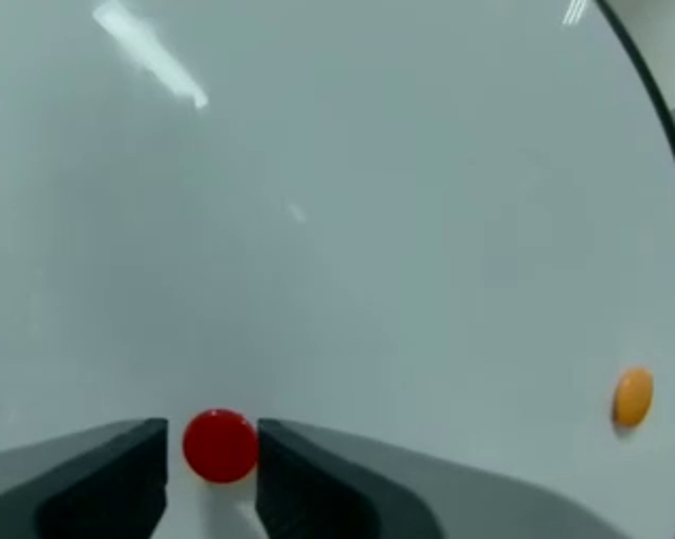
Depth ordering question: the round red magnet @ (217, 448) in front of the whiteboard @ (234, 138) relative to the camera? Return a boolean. True
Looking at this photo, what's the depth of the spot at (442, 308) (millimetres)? About 134 mm
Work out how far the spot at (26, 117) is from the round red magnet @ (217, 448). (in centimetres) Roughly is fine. About 20 cm
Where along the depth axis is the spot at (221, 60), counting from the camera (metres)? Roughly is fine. About 0.13 m
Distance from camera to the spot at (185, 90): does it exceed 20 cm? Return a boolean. False
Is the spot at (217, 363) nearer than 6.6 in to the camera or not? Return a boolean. True
